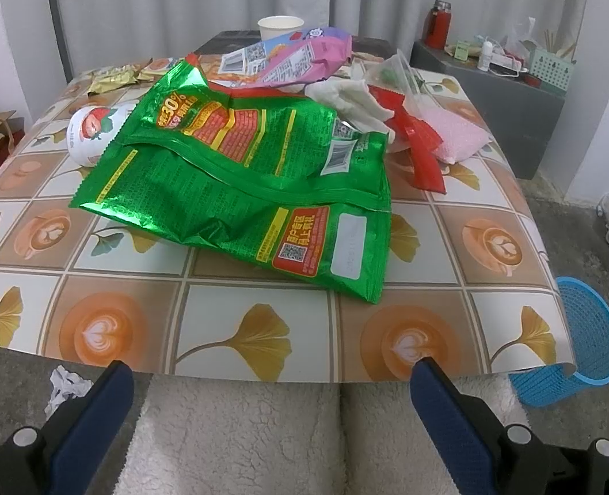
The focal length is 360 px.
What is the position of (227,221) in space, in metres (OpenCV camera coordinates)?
(-0.055, -0.019, 0.249)

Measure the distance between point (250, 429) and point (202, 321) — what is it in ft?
0.243

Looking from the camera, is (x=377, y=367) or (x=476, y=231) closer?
(x=377, y=367)

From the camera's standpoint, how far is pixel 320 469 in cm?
19.2

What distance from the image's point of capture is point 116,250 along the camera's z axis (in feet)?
0.821

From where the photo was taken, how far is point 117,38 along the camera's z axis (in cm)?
100.0

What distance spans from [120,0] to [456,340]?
1.362 m

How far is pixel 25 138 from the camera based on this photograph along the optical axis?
386mm

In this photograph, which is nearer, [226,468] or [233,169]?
[226,468]

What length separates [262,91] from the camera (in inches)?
11.42

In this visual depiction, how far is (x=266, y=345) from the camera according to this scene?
0.205m

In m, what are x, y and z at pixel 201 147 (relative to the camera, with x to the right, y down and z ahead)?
(-0.078, -0.078, 0.255)

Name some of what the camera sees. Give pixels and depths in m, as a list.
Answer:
- paper cup (279,26): 0.491 m
- large snack bag (248,183): 0.271 m
- counter (214,316): 0.217 m
- crumpled wrapper (414,143): 0.287 m
- soft pouch (455,137): 0.345 m
- small cup (93,131): 0.281 m

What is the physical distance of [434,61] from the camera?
101.5 cm

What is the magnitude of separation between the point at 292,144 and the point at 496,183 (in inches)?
9.24

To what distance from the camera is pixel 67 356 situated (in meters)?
0.185

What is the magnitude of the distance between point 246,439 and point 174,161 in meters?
0.193
